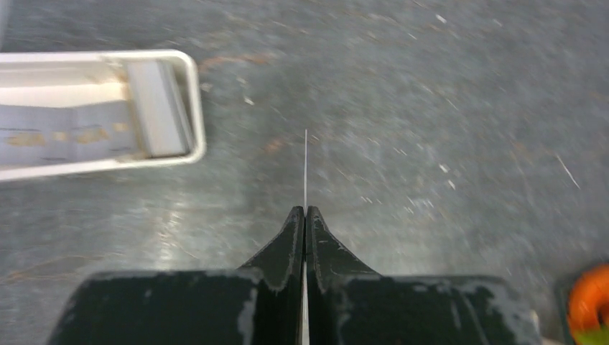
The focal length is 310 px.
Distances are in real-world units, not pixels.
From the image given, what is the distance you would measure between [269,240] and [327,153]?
12.1 centimetres

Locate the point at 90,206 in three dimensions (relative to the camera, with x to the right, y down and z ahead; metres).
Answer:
(-0.214, 0.032, 0.301)

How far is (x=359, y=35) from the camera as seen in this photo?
15.16 inches

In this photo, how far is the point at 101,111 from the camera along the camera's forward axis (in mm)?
299

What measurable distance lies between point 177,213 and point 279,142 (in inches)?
5.21

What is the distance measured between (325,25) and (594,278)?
1.745 ft

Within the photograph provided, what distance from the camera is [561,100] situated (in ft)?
1.578

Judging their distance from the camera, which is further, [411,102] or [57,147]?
[411,102]

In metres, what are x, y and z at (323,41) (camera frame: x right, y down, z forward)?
(0.017, -0.159, 0.372)

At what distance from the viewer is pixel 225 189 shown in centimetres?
33.7

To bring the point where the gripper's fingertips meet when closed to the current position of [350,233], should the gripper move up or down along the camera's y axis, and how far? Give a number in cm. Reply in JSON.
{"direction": "down", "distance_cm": 5.5}

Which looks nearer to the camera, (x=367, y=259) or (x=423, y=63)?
(x=367, y=259)

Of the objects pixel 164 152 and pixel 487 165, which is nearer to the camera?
pixel 164 152

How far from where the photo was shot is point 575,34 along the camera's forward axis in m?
0.491

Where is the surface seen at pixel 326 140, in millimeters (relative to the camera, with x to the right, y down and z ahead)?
(20, -39, 370)

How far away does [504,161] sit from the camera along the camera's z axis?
44.6 cm

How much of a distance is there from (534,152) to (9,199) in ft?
2.110

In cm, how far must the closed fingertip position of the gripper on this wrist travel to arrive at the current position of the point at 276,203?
20.7

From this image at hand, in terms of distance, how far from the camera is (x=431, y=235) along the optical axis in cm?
40.9

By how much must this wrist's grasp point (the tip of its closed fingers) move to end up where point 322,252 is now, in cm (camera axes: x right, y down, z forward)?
(0.6, 0.4, -6.0)

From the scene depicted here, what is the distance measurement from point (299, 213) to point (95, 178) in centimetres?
26.9

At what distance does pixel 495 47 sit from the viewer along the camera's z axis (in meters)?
0.445

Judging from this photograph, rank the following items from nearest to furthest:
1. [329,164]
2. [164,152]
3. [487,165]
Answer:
[164,152] < [329,164] < [487,165]

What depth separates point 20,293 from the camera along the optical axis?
28.4 centimetres

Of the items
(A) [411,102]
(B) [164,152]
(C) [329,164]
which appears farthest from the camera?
(A) [411,102]

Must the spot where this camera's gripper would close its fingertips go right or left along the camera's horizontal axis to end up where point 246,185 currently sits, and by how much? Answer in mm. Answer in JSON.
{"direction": "left", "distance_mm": 67}

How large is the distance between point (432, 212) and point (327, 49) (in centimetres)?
24.9
